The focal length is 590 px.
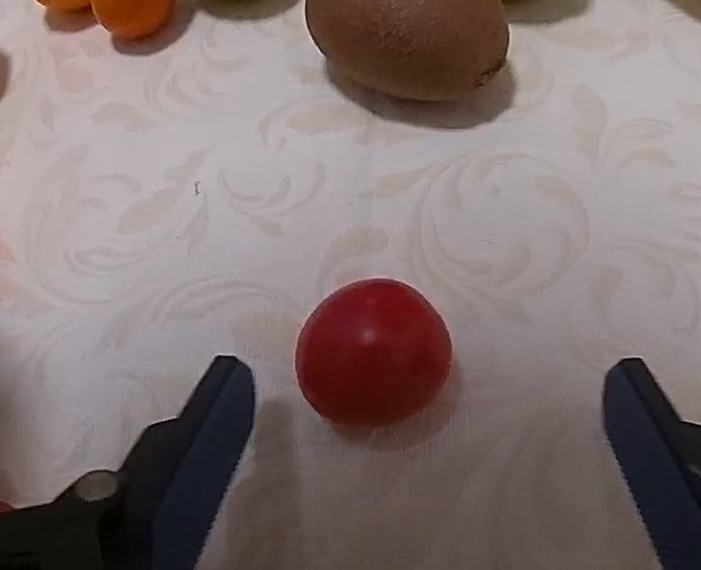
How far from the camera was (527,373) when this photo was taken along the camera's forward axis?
13.2cm

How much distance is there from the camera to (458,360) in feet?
0.447

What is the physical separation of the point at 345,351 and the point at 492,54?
9.4 cm

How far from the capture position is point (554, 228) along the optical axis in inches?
5.82

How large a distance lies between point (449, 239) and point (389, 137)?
0.039m

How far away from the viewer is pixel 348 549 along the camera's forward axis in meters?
0.120

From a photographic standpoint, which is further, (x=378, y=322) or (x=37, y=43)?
(x=37, y=43)

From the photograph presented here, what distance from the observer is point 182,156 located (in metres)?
0.176

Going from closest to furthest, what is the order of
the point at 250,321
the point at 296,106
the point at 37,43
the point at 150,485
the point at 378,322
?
the point at 150,485, the point at 378,322, the point at 250,321, the point at 296,106, the point at 37,43

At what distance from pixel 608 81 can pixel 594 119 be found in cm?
1.9

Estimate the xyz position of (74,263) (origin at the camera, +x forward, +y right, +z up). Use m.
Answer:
(0.164, -0.084, 0.004)

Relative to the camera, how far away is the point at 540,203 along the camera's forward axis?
152 mm

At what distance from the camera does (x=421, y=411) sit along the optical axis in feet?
0.433

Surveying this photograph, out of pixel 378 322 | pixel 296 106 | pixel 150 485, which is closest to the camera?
pixel 150 485

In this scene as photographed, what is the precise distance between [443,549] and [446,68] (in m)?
0.122

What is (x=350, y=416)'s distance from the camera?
12.1 centimetres

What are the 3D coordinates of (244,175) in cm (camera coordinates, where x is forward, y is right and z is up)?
(16.9, -3.1, 3.2)

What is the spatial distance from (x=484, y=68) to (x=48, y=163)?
0.490 ft

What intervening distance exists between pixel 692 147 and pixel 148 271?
0.165 metres

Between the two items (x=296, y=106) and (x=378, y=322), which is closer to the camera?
(x=378, y=322)

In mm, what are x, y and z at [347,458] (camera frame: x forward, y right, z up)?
(130, -1, -40)

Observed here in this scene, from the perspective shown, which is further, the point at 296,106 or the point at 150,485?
the point at 296,106

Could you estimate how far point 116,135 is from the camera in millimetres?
185
